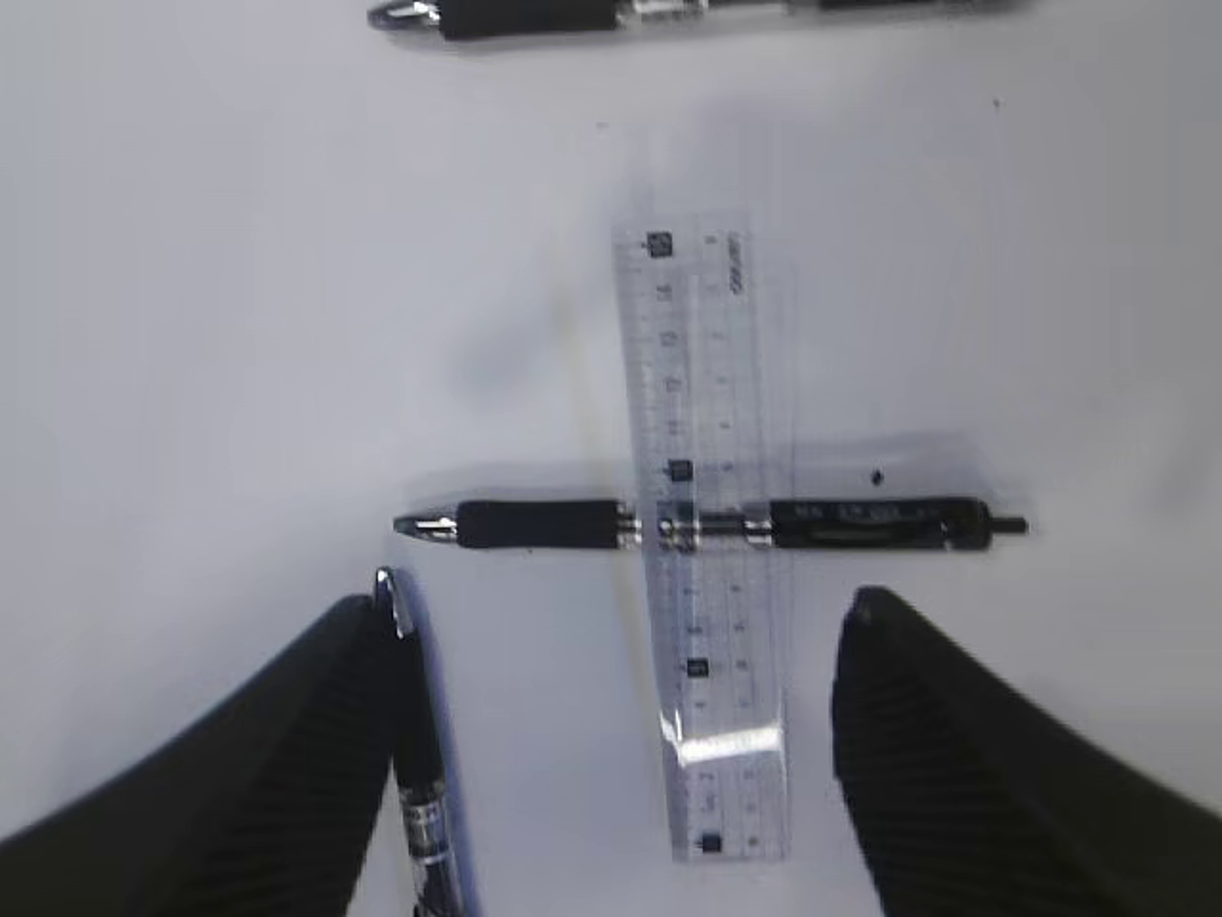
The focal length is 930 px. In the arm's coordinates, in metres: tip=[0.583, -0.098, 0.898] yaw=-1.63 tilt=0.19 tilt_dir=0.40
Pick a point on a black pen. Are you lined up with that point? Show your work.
Black pen: at (936, 524)
Spot straight below the gripper: (632, 427)
Error right in the image ≈ 0.068 m
Error up in the image ≈ -0.021 m
Image right, in the arm's axes = (cos(yaw), sin(yaw)) = (cos(-1.63), sin(-1.63)) = (-0.059, -0.998)
Image up, in the arm's axes = (-sin(yaw), cos(yaw)) = (0.998, -0.059)
Move = error right × image right + error up × image up = 0.068 × (-0.059, -0.998) + (-0.021) × (0.998, -0.059) = (-0.025, -0.067) m
New position = tip + move = (0.583, -0.098) + (-0.025, -0.067) = (0.558, -0.165) m
Length of the move = √((-0.025)² + (-0.067)²) = 0.072 m
Lined up (within 0.02 m)? 0.072 ≥ 0.02, so no
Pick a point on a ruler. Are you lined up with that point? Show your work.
Ruler: at (684, 276)
Spot straight below the gripper: (632, 427)
Error right in the image ≈ 0.011 m
Error up in the image ≈ 0.036 m
Image right, in the arm's axes = (cos(yaw), sin(yaw)) = (cos(-1.63), sin(-1.63)) = (-0.059, -0.998)
Image up, in the arm's axes = (-sin(yaw), cos(yaw)) = (0.998, -0.059)
Move = error right × image right + error up × image up = 0.011 × (-0.059, -0.998) + 0.036 × (0.998, -0.059) = (0.035, -0.013) m
New position = tip + move = (0.583, -0.098) + (0.035, -0.013) = (0.618, -0.111) m
Length of the move = √(0.035² + (-0.013)²) = 0.037 m
Lined up (within 0.02 m)? 0.037 ≥ 0.02, so no
